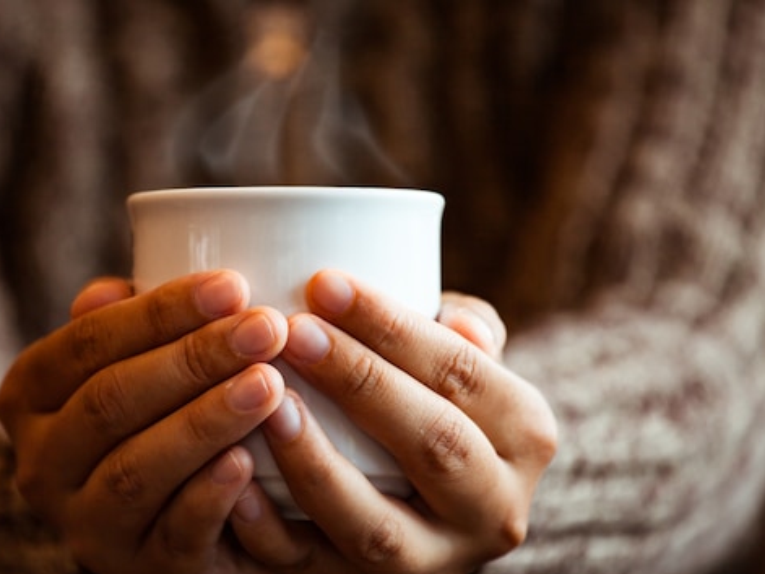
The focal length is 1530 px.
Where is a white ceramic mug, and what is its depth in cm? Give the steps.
Position in the image: (285, 272)
Endpoints: (151, 191), (408, 483)
Span in pixels = √((408 − 151)² + (483 − 191)²) = 389 px
True span ≈ 10.7 cm
Distance = focal length × true span / span in pixels = 1530 × 10.7 / 389 = 42.1 cm
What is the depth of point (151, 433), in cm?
43.5
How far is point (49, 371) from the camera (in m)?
0.457
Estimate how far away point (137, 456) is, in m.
0.438
